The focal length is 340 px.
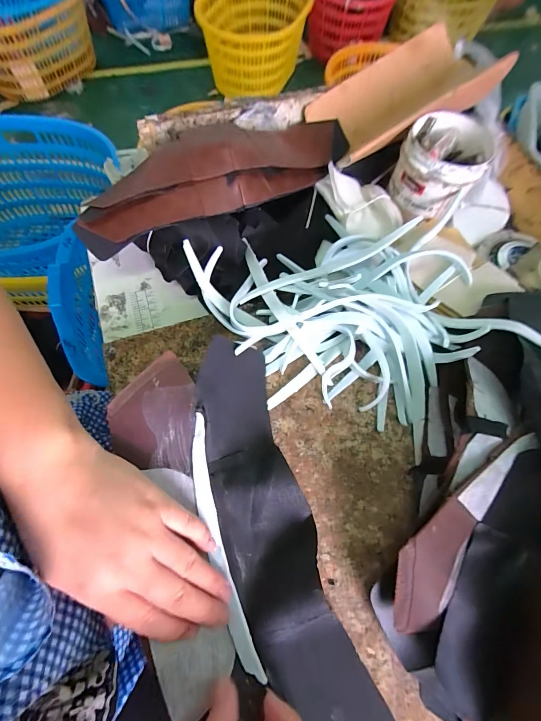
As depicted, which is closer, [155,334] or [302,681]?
[302,681]

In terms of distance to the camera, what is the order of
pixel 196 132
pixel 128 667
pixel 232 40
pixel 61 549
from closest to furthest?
1. pixel 61 549
2. pixel 128 667
3. pixel 196 132
4. pixel 232 40

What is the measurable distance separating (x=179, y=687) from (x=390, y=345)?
299mm

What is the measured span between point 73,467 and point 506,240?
1.652 ft

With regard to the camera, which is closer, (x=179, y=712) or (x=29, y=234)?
(x=179, y=712)

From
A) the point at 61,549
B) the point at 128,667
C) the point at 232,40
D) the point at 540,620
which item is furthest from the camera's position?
the point at 232,40

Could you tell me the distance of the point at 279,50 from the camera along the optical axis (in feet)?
4.57

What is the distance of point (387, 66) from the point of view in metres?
0.41

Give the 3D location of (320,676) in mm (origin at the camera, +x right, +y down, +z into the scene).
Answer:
(35, 223, 239)

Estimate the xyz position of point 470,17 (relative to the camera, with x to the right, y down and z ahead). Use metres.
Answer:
(0.938, -1.605, 1.559)

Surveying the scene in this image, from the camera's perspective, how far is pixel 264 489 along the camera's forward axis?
26.3 cm

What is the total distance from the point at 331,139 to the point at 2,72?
6.567ft

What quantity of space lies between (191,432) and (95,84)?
234.5 cm

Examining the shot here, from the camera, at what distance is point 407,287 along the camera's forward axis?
13.79 inches

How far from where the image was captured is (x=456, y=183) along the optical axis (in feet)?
1.18

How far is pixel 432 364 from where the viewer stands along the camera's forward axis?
323mm

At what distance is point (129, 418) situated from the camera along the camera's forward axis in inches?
10.25

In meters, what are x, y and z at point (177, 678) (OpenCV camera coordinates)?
(-0.061, 0.208, 0.222)

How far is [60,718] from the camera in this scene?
0.683ft

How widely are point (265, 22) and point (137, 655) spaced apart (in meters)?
2.38

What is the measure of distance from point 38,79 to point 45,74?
0.05m

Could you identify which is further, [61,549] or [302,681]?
[302,681]

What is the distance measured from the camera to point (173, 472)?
26.3cm
